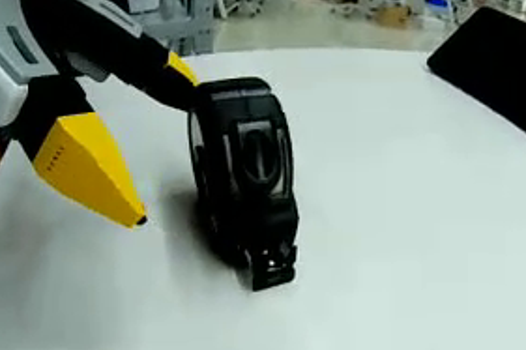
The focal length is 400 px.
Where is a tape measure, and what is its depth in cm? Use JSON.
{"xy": [244, 180], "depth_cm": 19.3}
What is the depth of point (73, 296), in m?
0.195
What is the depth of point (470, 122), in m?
0.398
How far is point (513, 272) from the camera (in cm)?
23.0
